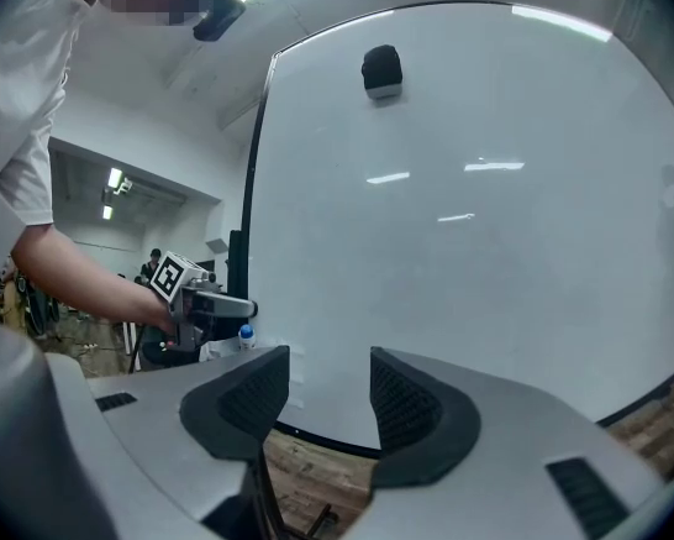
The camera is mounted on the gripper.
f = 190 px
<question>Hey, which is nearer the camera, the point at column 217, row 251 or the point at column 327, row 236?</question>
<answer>The point at column 327, row 236 is nearer the lens.</answer>
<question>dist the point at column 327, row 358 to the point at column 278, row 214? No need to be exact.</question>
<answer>Roughly 0.21 m.</answer>
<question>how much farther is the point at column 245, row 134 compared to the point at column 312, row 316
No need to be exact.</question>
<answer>Roughly 1.82 m.</answer>
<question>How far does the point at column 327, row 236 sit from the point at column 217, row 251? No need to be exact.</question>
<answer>About 2.51 m.</answer>
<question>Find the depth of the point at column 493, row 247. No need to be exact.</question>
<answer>Maybe 0.16 m.</answer>
